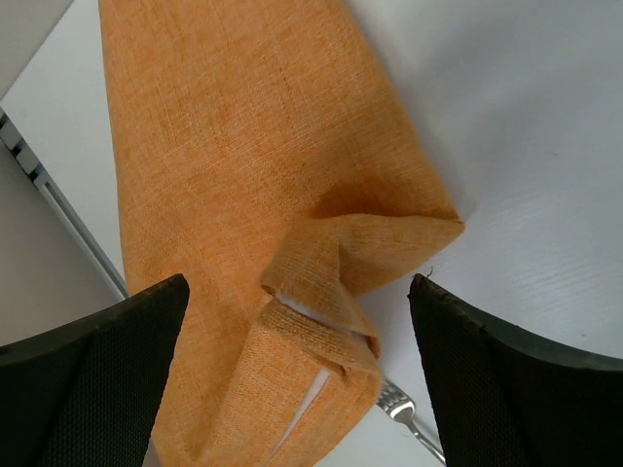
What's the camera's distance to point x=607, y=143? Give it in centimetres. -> ~21.6 centimeters
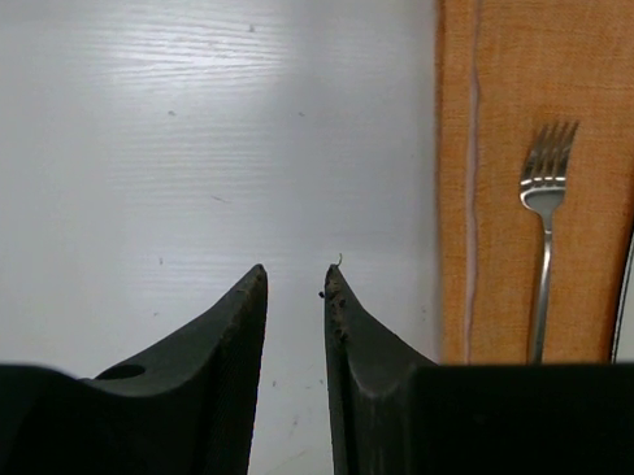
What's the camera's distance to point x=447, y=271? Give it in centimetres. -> ~30.4 centimeters
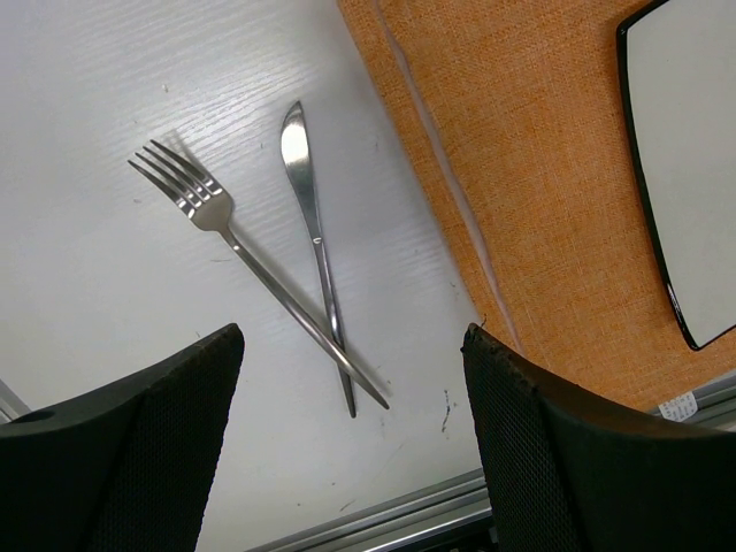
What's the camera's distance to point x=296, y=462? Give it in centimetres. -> ~35.0 centimeters
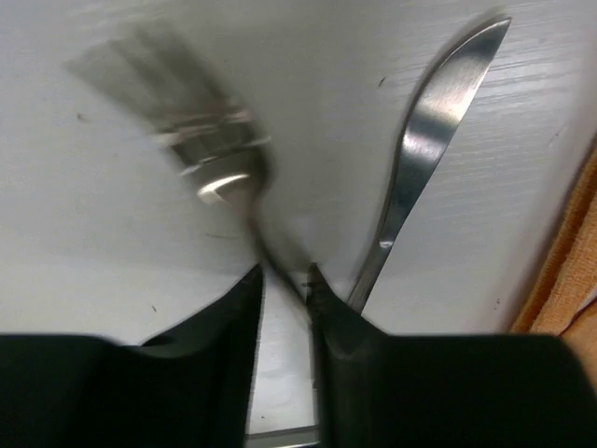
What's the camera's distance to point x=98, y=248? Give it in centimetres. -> ~13.3 centimeters
